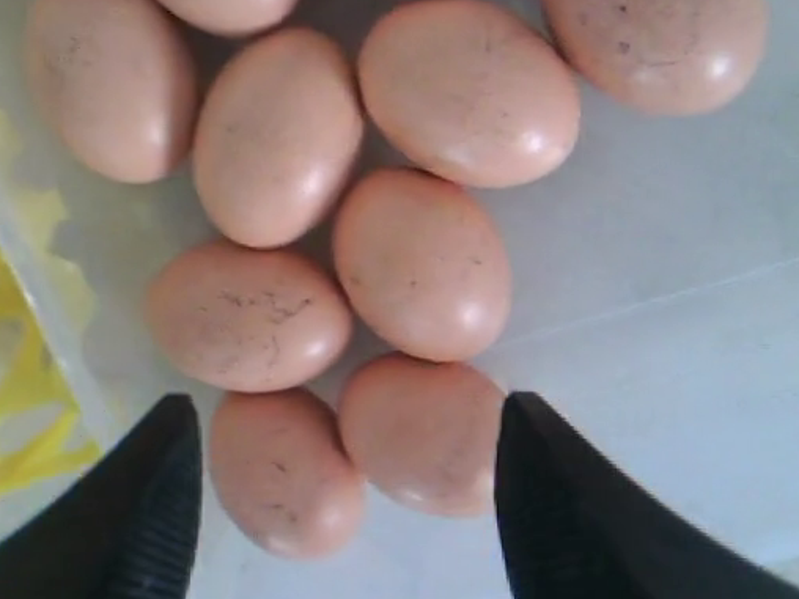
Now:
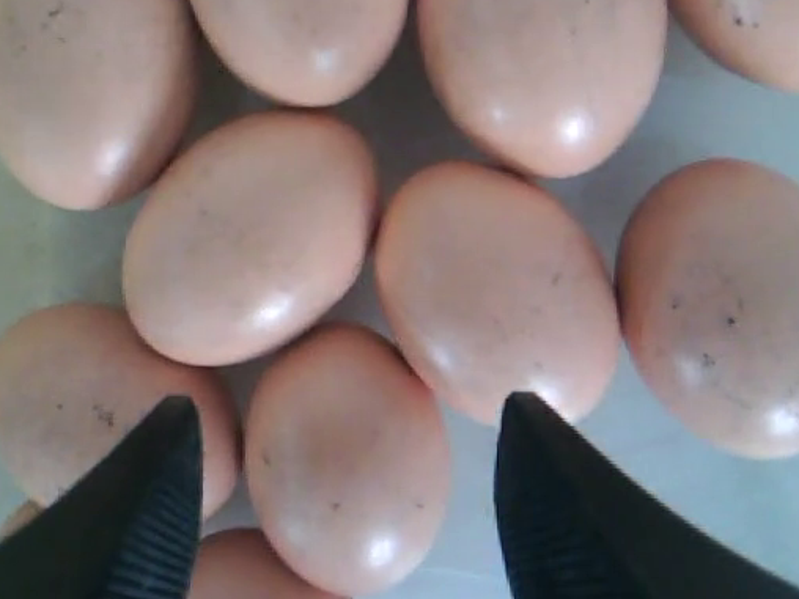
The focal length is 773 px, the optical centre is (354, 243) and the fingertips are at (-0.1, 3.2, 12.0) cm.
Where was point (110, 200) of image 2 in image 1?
[171, 163]
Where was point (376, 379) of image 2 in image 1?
[407, 191]
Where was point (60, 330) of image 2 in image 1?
[183, 267]
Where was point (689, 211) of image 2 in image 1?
out of view
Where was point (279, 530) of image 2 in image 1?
[387, 327]
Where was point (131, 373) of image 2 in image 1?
[241, 269]
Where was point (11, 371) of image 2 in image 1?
[162, 304]
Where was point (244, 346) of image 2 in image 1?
[306, 213]
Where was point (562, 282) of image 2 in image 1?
[494, 47]
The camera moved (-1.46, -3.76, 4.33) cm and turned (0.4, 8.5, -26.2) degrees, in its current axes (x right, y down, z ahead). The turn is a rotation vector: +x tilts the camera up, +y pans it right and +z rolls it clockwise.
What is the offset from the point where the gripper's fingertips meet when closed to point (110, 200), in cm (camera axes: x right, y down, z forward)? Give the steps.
Match in image 1: (171, 163)
Lens distortion: small
With the camera's turn undone = (171, 163) rotated by (-0.4, -8.5, 26.2) degrees = (105, 63)
Parallax in y = 63 − 200 = -137 px
Pixels from centre = 63 − 243 = -180 px
Depth = (focal length × move down − pixels from centre × move ahead) / parallax = (773 × (-3.76) − (-180) × 4.33) / (-137) = (-2906.48 − (-779.4)) / (-137) = -2127.08 / (-137) = 15.5 cm
Right of the camera = (x − centre x) × depth / focal length = (110 − 354) × 15.5 / 773 = -4.9 cm
Down from the camera = (y − centre y) × depth / focal length = (200 − 243) × 15.5 / 773 = -0.9 cm
Offset = (right, down, depth) − fingertips = (-4.9, -0.9, 15.5) − (-0.1, 3.2, 12.0) = (-4.8, -4.1, 3.5) cm
Between the fingers? no
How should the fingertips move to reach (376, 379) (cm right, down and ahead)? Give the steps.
Match in image 1: (407, 191)
Lens distortion: small
With the camera's turn undone = (407, 191) rotated by (-0.4, -8.5, 26.2) degrees = (312, 199)
Parallax in y = 199 − 379 = -180 px
Pixels from centre = 199 − 243 = -44 px
Depth = (focal length × move down − pixels from centre × move ahead) / parallax = (773 × (-3.76) − (-44) × 4.33) / (-180) = (-2906.48 − (-190.52)) / (-180) = -2715.96 / (-180) = 15.1 cm
Right of the camera = (x − centre x) × depth / focal length = (376 − 354) × 15.1 / 773 = 0.4 cm
Down from the camera = (y − centre y) × depth / focal length = (379 − 243) × 15.1 / 773 = 2.7 cm
Offset = (right, down, depth) − fingertips = (0.4, 2.7, 15.1) − (-0.1, 3.2, 12.0) = (0.5, -0.5, 3.1) cm
Between the fingers? no
